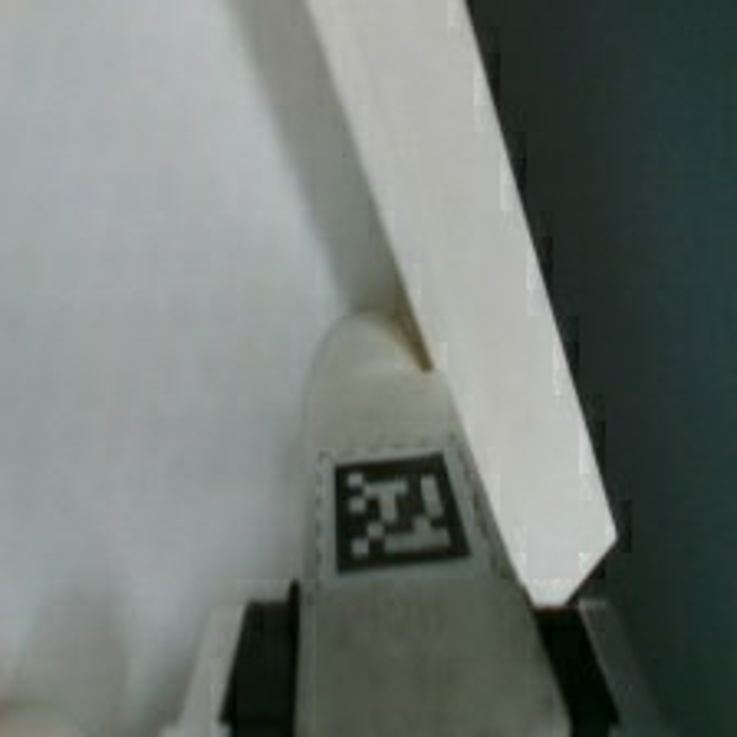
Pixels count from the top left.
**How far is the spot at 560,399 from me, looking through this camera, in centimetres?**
approximately 12.7 centimetres

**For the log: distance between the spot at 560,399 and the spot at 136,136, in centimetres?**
approximately 11.0 centimetres

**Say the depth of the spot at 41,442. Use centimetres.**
approximately 13.8 centimetres

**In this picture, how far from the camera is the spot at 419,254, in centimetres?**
approximately 11.6 centimetres

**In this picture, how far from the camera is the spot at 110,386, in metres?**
approximately 0.138 metres

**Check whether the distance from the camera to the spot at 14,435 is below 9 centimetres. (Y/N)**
N

